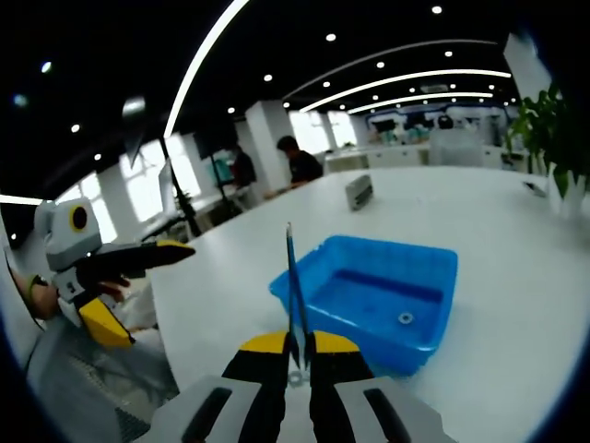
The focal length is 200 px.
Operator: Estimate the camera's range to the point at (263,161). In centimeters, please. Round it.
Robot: 377 cm.
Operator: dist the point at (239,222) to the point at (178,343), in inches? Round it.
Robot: 22 in.
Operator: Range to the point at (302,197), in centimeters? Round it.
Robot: 80 cm.
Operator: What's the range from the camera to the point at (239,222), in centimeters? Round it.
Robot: 71 cm.
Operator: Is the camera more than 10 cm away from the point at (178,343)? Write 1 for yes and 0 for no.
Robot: 1
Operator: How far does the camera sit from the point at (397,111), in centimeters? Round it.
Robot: 389 cm.
